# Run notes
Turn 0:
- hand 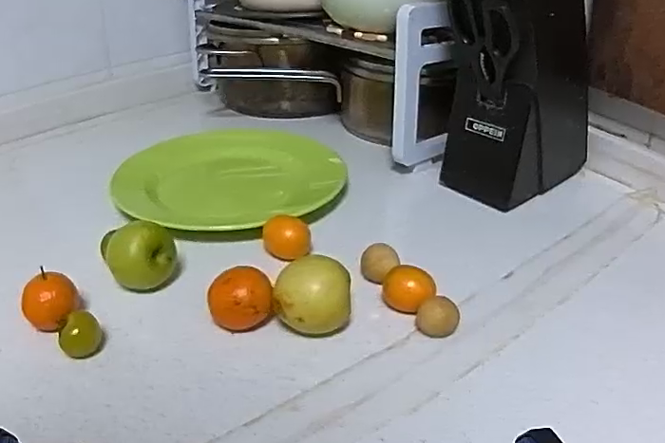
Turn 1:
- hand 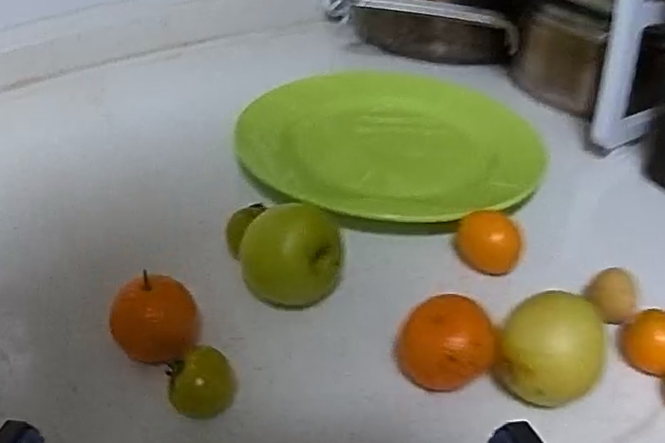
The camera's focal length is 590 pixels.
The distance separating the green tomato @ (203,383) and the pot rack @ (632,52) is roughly 37.1 cm.
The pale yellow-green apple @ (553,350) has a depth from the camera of 21.4 cm.
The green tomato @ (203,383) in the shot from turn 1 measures 2.8 cm across.
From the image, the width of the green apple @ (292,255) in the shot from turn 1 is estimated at 5.0 cm.
